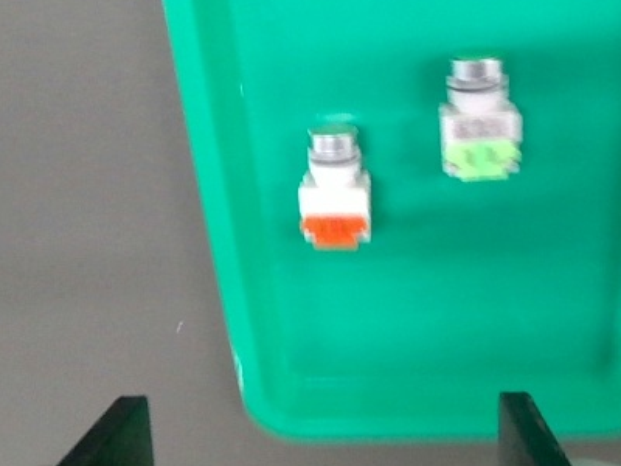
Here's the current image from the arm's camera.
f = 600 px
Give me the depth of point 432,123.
The camera is separated from point 432,123 by 32.3 cm.
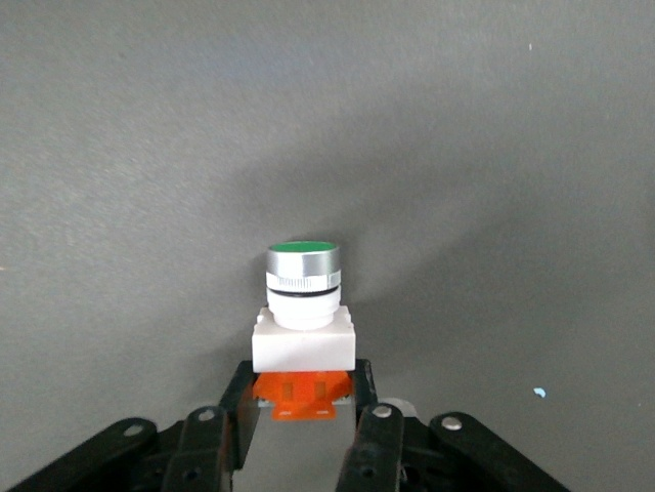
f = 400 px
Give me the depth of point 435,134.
The camera is separated from point 435,134 by 16.2 cm.
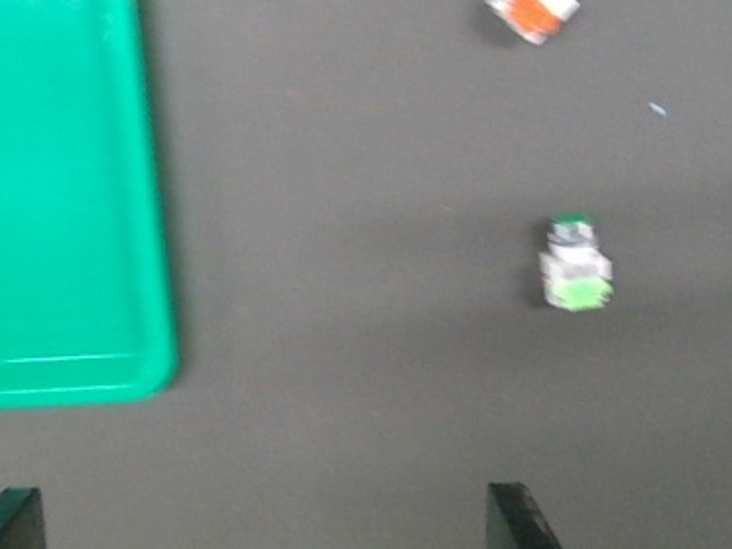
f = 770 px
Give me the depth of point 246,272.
The camera is separated from point 246,272 by 54.9 cm.
